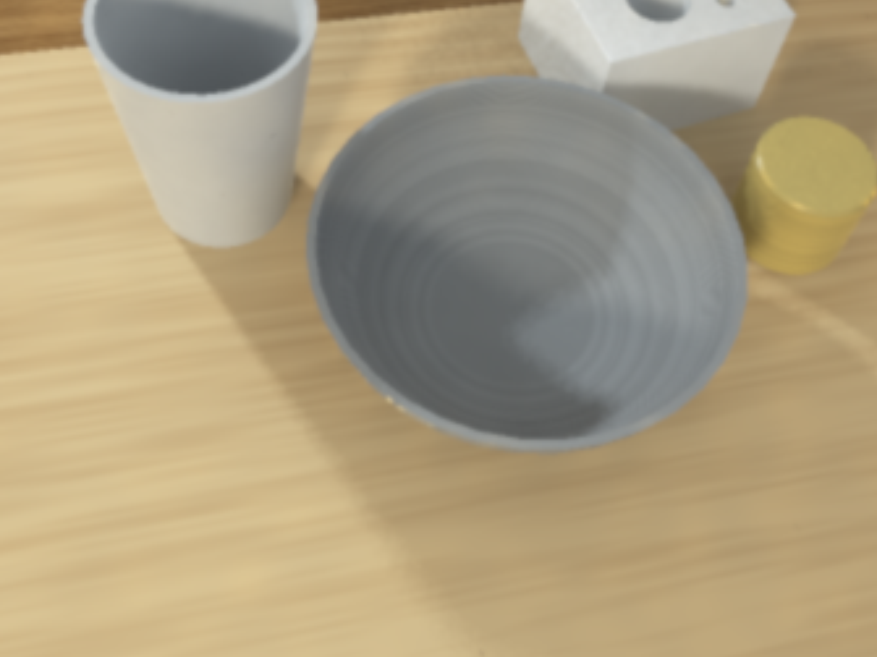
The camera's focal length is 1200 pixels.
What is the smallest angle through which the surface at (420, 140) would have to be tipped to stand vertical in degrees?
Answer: roughly 27 deg
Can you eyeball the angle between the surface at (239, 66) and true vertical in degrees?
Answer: roughly 7 deg
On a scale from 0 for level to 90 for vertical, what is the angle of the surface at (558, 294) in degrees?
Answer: roughly 0 deg
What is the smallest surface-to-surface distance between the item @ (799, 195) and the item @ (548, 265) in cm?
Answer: roughly 2.3 cm
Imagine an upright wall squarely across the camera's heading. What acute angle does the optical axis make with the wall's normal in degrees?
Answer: roughly 60 deg
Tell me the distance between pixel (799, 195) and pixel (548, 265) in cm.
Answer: roughly 9.4 cm
